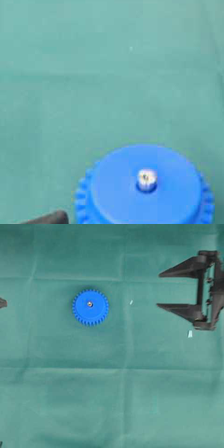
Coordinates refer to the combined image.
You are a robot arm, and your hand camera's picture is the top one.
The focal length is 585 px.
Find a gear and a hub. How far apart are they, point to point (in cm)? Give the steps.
Gear: at (144, 212), depth ~ 35.6 cm
Hub: at (146, 180), depth ~ 36.4 cm
Difference in the image plane ~ 1.9 cm
Depth difference = 36.4 - 35.6 = 0.8 cm
Total distance = sqrt(difference in the image plane**2 + depth difference**2) = sqrt(1.9**2 + 0.8**2) = 2.1 cm
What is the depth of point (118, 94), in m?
0.468
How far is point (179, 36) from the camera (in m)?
0.515
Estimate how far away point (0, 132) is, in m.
0.434
